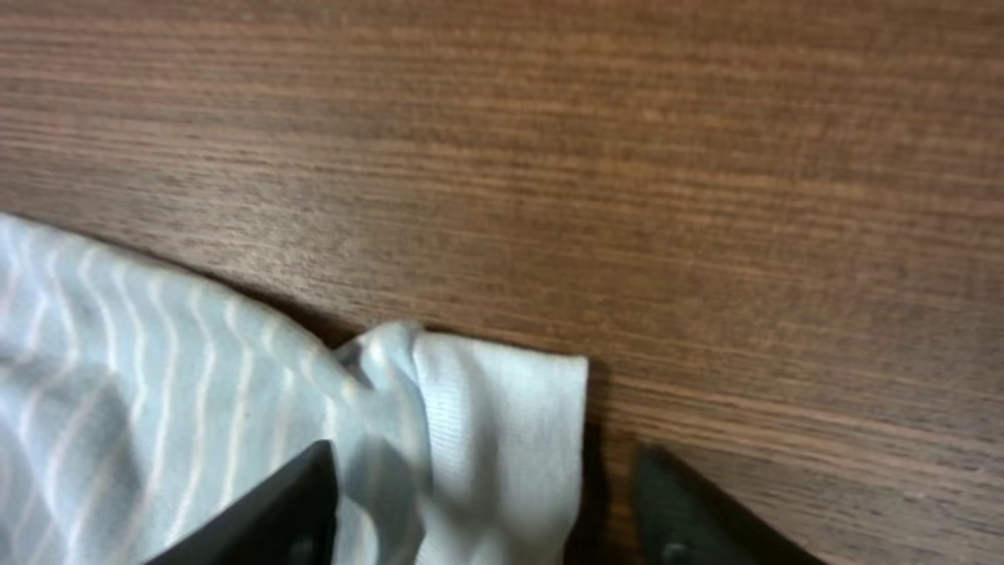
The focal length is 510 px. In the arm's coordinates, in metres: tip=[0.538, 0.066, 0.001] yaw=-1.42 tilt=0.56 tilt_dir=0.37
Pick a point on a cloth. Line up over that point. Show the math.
Cloth: at (173, 390)
Where the gripper would land: (498, 463)
Offset right in the image: about -0.075 m
Offset up in the image: about 0.011 m
Image right, in the arm's axes = (cos(yaw), sin(yaw)) = (cos(-1.42), sin(-1.42)) = (0.150, -0.989)
Image up, in the arm's axes = (-sin(yaw), cos(yaw)) = (0.989, 0.150)
Move = offset right * image right + offset up * image up = -0.075 * (0.150, -0.989) + 0.011 * (0.989, 0.150) = (0.000, 0.076) m
New position = tip + move = (0.538, 0.066) + (0.000, 0.076) = (0.538, 0.142) m
Distance to move = sqrt(0.000^2 + 0.076^2) = 0.076 m
Lined up already (within 0.02 m)? 0.076 >= 0.02, so no
